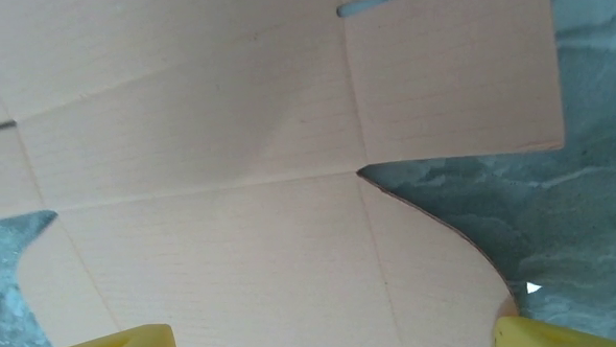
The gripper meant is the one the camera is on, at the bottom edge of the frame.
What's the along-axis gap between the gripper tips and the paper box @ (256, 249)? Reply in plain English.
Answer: The fingertips would draw level with the paper box @ (256, 249) after a forward move of 47 millimetres.
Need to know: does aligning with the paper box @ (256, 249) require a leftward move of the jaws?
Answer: Yes.
